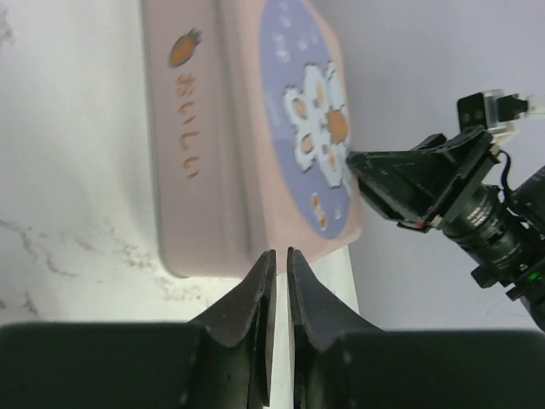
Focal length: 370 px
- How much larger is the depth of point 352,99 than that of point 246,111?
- 13.2 inches
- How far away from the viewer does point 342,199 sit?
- 11.0 inches
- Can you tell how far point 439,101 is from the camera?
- 18.4 inches
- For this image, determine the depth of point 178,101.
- 7.3 inches
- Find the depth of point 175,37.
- 7.3 inches
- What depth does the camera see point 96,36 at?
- 6.8 inches
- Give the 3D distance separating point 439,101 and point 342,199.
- 10.9 inches
